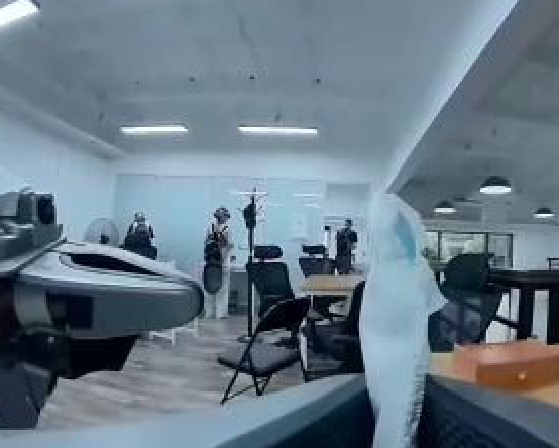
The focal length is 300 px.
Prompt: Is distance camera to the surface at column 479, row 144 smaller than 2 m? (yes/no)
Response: No

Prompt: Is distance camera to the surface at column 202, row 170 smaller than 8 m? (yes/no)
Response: Yes

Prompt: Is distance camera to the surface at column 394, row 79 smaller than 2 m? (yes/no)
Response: No

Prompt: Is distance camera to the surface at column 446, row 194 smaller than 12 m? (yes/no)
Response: Yes

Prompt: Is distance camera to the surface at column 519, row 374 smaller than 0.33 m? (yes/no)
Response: No

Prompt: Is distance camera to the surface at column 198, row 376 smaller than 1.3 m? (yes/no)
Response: No

